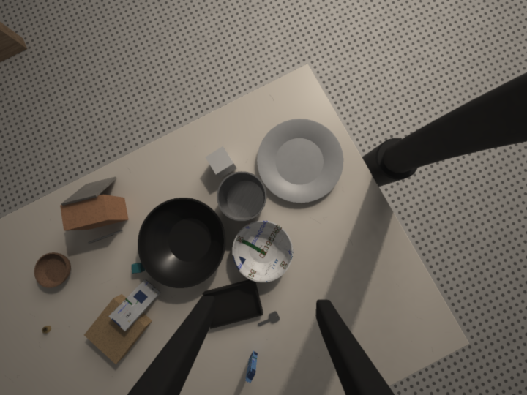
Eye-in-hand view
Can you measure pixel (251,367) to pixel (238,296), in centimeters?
12.2
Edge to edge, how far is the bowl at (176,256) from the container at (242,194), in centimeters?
1.5
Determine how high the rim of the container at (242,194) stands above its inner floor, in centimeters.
6.1
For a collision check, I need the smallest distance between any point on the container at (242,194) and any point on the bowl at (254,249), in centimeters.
0.7
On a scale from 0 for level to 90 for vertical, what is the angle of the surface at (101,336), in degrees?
0
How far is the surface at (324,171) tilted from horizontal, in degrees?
21
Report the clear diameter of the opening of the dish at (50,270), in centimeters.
6.8
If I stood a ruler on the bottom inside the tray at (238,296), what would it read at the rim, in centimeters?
1.3
